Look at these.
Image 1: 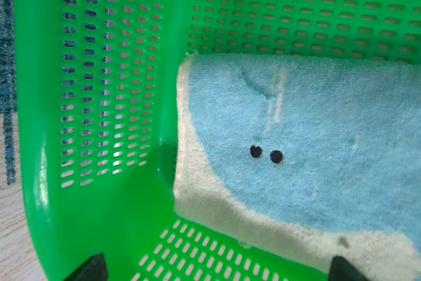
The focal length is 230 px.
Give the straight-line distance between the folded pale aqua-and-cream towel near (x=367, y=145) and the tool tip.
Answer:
About 98 mm.
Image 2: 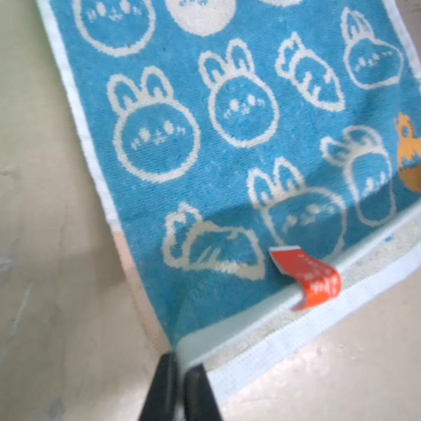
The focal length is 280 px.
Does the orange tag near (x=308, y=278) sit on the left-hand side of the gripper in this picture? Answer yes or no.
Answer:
no
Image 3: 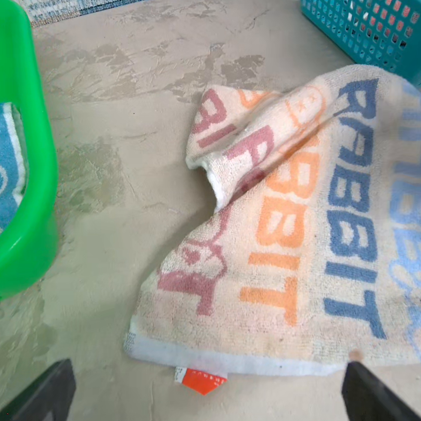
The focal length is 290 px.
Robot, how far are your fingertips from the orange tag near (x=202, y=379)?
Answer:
I estimate 123 mm.
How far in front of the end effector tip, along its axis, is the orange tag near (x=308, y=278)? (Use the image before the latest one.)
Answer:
45 mm along the approach axis.
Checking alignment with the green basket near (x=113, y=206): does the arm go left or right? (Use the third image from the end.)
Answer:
left
